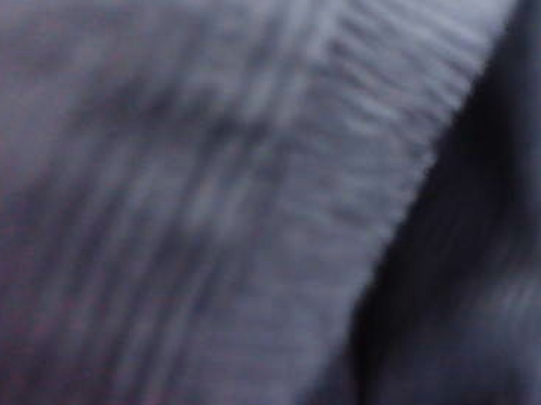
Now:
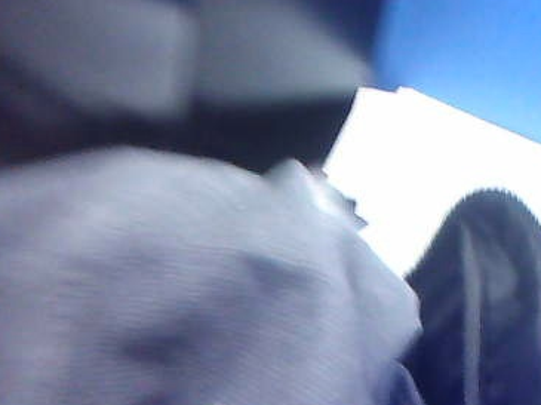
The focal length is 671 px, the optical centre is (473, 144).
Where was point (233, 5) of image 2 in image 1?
out of view
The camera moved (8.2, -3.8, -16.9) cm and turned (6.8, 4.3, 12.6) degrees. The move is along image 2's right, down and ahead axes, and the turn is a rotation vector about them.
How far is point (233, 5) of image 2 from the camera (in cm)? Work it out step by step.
Same point in image 1: out of view, so can't triangulate
Depth ~ 52.7 cm
